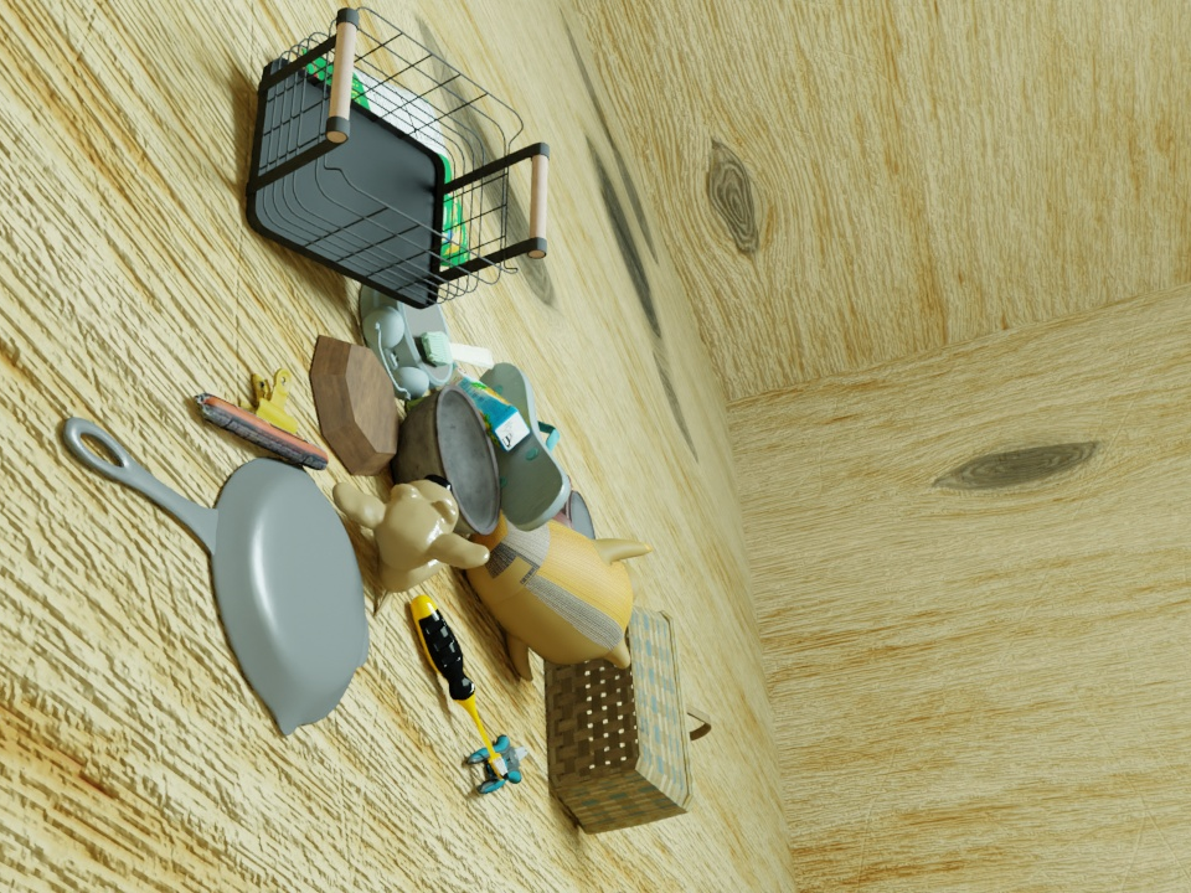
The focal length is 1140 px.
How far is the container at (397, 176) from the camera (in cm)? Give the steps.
Edges: (249, 163), (549, 161)
Actual size across the view ≈ 25.1 cm
Apparent size = √((549 - 249)² + (163 - 161)²) = 300 px
Depth = focal length · actual size / apparent size = 1140 · 25.1 / 300 = 95.4 cm
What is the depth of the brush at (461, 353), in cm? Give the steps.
Edges: (420, 348), (490, 351)
Actual size across the view ≈ 7.1 cm
Apparent size = √((490 - 420)² + (351 - 348)²) = 70 px
Depth = focal length · actual size / apparent size = 1140 · 7.1 / 70 = 115.6 cm
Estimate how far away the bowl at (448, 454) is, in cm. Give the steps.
Edges: (457, 387), (457, 532)
Actual size across the view ≈ 13.6 cm
Apparent size = 532 - 387 = 145 px
Depth = focal length · actual size / apparent size = 1140 · 13.6 / 145 = 106.9 cm
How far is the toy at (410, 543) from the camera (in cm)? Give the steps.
Edges: (336, 484), (382, 604)
Actual size across the view ≈ 10.6 cm
Apparent size = √((382 - 336)² + (604 - 484)²) = 129 px
Depth = focal length · actual size / apparent size = 1140 · 10.6 / 129 = 93.7 cm
